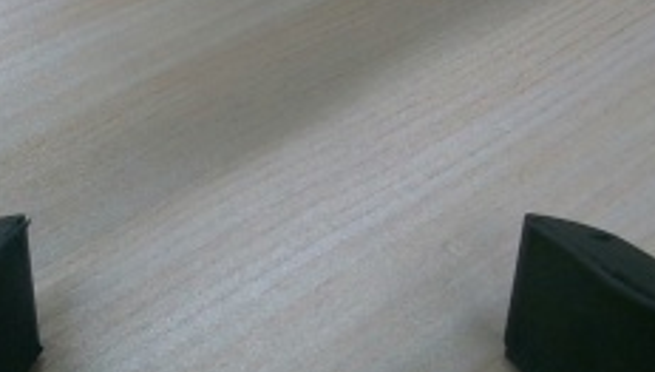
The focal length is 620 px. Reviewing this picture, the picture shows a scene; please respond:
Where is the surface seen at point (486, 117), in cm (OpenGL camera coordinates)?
(3.3, 1.4, -13.9)

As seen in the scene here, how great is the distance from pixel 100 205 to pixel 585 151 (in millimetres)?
100

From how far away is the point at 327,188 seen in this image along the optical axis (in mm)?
123

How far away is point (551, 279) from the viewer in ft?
0.285

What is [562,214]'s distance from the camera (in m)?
0.129

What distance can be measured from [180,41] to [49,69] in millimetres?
29

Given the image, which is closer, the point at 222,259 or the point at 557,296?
the point at 557,296

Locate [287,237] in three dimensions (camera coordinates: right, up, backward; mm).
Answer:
(-8, -10, -117)

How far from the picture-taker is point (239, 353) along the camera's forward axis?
0.341 ft

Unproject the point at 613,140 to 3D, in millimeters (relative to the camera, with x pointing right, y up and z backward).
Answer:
(59, 9, -141)

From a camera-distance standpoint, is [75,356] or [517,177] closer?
[75,356]

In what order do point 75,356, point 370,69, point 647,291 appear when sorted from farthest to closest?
point 370,69
point 75,356
point 647,291

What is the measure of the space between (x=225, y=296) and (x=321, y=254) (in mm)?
20

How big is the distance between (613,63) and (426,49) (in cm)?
4.3

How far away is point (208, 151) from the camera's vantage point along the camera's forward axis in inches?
4.85

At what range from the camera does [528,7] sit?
158 millimetres

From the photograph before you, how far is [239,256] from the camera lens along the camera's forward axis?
0.370 ft

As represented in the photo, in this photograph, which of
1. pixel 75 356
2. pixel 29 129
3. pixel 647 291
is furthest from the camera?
pixel 29 129

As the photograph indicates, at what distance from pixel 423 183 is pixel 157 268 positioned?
0.181 feet

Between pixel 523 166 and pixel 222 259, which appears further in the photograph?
pixel 523 166

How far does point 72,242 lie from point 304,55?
0.066 m

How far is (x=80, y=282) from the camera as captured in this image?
105 mm

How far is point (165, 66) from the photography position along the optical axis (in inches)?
5.21
